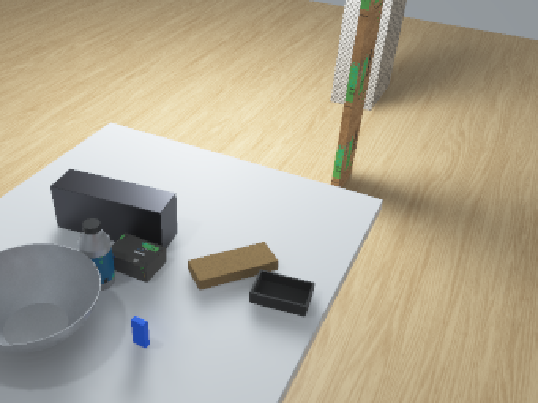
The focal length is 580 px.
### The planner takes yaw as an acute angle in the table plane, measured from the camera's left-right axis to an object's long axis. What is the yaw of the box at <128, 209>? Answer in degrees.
17

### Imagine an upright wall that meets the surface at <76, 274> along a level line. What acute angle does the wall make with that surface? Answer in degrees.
35

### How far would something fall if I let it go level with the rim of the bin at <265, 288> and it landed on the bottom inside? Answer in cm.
2

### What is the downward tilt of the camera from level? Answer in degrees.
35

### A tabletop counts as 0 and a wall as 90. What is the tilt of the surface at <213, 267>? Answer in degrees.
1

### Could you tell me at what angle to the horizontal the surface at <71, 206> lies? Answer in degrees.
90

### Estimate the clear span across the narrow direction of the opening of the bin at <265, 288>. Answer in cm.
6

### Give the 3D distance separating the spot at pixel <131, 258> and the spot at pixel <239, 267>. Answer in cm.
20

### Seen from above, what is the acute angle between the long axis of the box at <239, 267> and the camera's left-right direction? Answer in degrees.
26

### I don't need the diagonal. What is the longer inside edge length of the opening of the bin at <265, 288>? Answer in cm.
9

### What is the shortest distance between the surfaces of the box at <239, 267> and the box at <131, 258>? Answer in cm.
5

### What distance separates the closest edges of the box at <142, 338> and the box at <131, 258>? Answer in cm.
13

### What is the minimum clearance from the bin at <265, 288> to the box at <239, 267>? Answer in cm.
1

